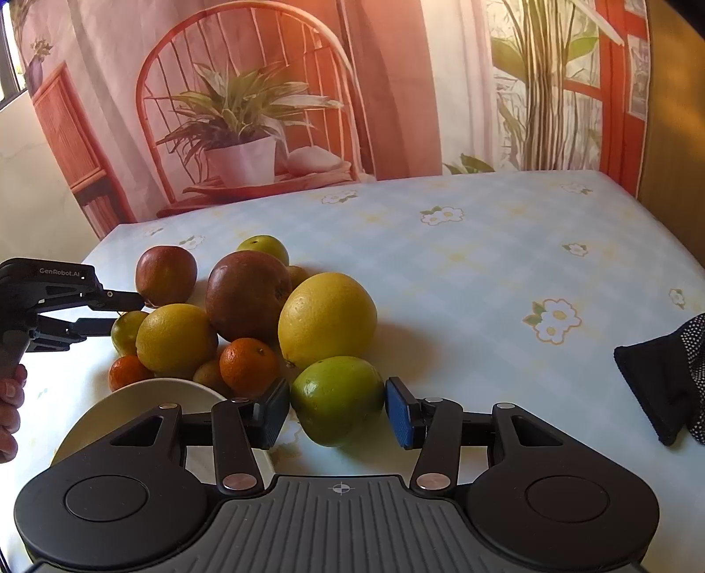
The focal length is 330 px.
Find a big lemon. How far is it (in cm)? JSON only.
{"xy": [329, 317], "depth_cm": 18.0}
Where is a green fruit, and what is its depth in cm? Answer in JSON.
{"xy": [339, 392], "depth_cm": 12.8}
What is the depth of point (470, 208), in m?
0.316
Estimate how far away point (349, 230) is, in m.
0.327
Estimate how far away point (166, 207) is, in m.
0.613
